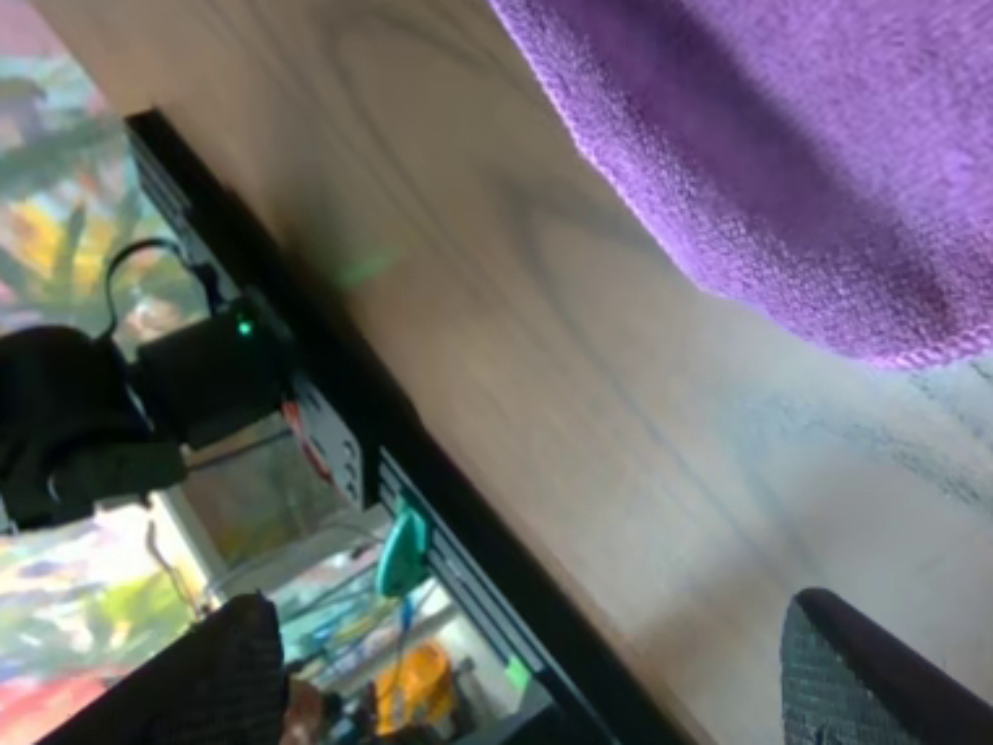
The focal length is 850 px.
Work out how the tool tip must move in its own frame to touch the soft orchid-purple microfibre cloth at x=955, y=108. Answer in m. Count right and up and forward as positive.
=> [+0.071, +0.050, +0.071]
